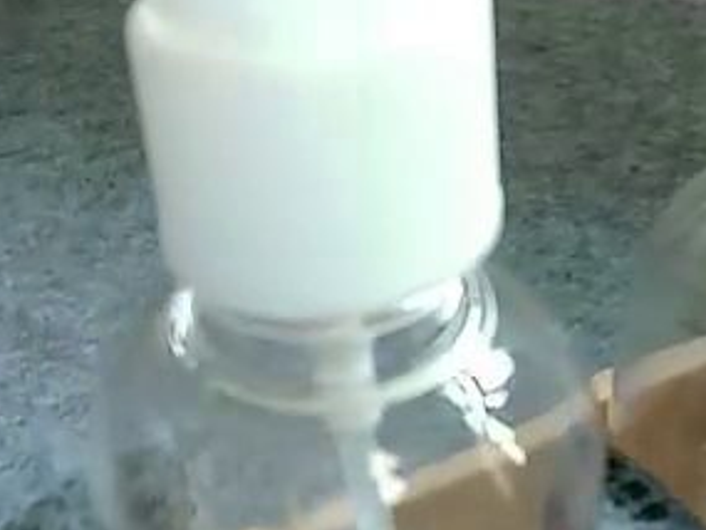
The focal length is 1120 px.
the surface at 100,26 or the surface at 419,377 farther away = surface at 100,26
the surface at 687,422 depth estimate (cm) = 17.6
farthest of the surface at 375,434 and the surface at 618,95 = surface at 618,95
